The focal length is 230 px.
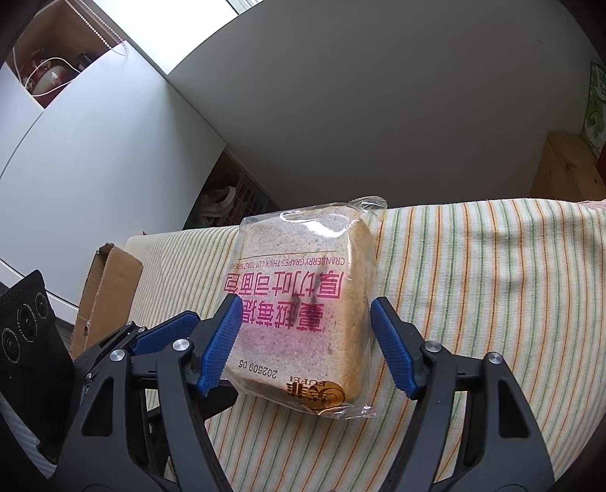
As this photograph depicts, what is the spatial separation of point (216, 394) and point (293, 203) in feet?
2.83

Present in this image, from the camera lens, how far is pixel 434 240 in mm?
125

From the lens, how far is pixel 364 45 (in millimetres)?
327

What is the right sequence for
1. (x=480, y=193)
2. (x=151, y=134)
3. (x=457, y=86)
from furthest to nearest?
1. (x=480, y=193)
2. (x=151, y=134)
3. (x=457, y=86)

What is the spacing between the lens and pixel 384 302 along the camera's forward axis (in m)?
0.10

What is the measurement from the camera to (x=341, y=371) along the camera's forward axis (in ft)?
0.28

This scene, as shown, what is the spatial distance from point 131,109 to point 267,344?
2.087 ft

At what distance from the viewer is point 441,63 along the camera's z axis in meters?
0.30

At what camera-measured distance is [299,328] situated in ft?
0.33

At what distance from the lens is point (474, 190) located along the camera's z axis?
1.870 feet

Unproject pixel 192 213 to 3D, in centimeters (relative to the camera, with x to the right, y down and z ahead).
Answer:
(-40.6, -9.3, 77.7)

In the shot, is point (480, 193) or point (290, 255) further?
point (480, 193)

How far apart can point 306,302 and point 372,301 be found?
34 mm

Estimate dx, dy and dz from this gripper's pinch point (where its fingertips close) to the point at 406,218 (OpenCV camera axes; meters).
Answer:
(0.066, -0.050, 0.013)

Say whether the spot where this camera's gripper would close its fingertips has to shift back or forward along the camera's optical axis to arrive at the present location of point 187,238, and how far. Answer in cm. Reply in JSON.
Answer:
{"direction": "forward", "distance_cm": 13.0}

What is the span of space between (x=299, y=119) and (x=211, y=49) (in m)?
0.30

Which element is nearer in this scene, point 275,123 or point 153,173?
point 153,173

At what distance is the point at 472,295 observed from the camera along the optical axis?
99 millimetres

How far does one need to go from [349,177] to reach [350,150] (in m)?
0.11

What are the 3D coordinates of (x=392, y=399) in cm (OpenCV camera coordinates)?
(4.6, 8.4, 9.5)

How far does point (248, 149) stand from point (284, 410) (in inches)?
28.24

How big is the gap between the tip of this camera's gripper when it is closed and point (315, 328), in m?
0.03

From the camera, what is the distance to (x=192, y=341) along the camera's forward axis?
0.07 m

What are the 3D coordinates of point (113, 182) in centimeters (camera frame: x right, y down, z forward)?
(-43.9, -13.0, 39.1)

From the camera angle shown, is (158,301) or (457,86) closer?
(158,301)

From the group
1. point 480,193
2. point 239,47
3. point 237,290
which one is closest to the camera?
point 237,290

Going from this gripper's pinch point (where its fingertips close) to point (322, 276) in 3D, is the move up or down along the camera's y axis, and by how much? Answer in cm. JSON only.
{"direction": "up", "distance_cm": 1.9}
